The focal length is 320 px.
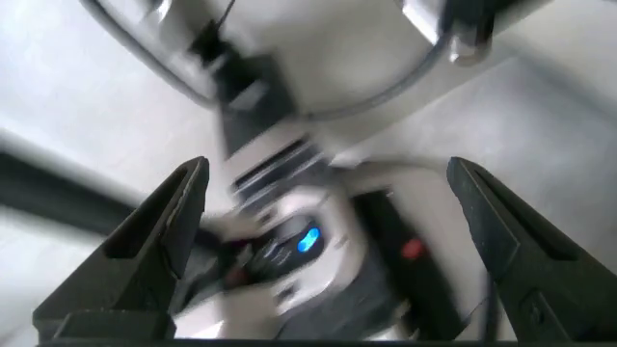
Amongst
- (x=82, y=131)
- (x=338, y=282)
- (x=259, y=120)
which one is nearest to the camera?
(x=338, y=282)

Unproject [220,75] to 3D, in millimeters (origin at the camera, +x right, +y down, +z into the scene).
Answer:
(-151, -167, 539)

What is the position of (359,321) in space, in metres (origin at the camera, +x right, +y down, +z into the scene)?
(0.053, 0.154, 0.328)

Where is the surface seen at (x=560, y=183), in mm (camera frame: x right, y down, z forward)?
(540, 22, 675)

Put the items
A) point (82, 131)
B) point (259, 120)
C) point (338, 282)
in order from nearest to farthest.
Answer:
point (338, 282), point (259, 120), point (82, 131)

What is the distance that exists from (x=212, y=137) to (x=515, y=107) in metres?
0.78

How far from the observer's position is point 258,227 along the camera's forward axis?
41.3cm

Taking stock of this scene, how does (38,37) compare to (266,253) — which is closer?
(266,253)

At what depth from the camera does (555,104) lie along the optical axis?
29.56 inches

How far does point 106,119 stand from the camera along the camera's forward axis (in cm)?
70.8

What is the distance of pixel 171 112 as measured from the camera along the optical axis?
73.0 cm

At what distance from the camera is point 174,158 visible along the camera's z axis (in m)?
0.84

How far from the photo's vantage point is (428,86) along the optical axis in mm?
870

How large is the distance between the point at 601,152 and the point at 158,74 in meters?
0.94

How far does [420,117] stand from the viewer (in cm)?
92.4

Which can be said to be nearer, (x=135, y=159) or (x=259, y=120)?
(x=259, y=120)

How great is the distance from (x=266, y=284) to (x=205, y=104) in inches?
19.44

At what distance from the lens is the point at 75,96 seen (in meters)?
0.66

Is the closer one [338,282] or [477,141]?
[338,282]

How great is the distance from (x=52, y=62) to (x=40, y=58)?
0.062 ft

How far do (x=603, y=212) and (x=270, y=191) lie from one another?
0.65 m

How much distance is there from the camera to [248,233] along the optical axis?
0.40m

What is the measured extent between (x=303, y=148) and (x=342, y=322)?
9.00 inches
